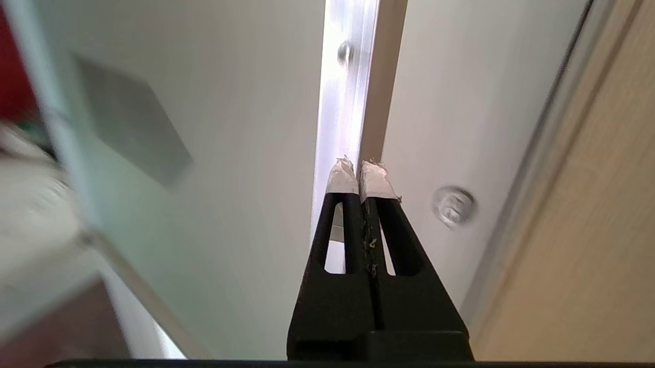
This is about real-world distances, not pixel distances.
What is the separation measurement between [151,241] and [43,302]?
22.0 centimetres

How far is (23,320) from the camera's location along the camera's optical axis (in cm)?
55.0

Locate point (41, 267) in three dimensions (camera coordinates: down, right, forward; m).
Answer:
(0.149, -0.523, 0.594)

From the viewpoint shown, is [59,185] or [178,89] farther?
[59,185]

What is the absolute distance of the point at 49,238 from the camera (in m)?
0.593

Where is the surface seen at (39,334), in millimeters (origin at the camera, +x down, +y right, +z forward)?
(263, -515, 582)

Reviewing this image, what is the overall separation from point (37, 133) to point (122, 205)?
0.217 m

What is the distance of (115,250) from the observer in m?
0.647

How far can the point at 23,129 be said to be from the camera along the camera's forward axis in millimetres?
596

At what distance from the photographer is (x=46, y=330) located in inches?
23.22

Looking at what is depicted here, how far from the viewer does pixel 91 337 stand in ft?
2.222

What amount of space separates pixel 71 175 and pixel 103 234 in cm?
13.1

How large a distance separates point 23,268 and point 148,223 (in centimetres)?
24.2

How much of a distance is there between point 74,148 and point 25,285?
0.249m

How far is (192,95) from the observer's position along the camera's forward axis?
0.418 metres

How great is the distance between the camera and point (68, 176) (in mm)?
596

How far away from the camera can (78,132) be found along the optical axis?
0.558 m

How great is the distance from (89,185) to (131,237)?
12.9 cm

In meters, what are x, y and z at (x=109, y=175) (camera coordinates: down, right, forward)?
(-0.017, -0.377, 0.561)

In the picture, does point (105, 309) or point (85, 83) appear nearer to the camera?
point (85, 83)

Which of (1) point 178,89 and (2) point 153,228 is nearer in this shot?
(1) point 178,89
